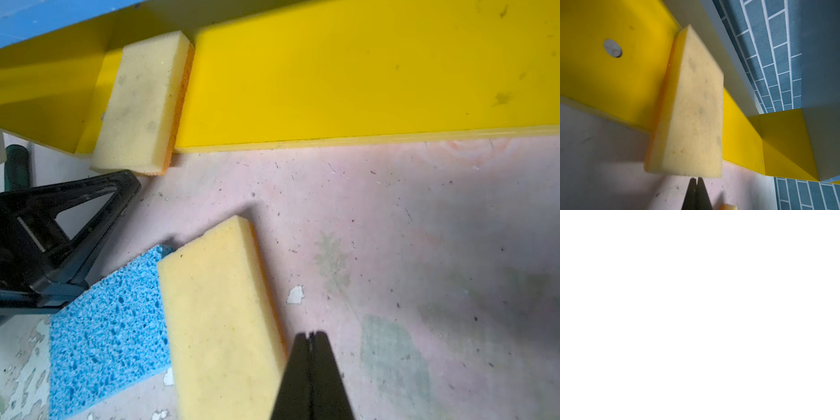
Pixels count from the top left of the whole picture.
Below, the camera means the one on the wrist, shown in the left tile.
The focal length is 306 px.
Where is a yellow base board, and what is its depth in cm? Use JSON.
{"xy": [429, 67], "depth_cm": 18.9}
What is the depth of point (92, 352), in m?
0.22
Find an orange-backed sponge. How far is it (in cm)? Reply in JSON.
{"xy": [223, 321], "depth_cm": 18.4}
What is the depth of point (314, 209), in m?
0.21
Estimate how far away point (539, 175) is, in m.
0.16
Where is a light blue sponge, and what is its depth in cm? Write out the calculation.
Pixel: (109, 321)
Edges: (88, 290), (134, 383)
Size in pixels = sqrt((134 - 88)^2 + (383 - 290)^2) = 104 px
True size: about 7.9 cm
Distance from the camera = focal length * true size / size in pixels = 306 * 7.9 / 104 = 23.2 cm
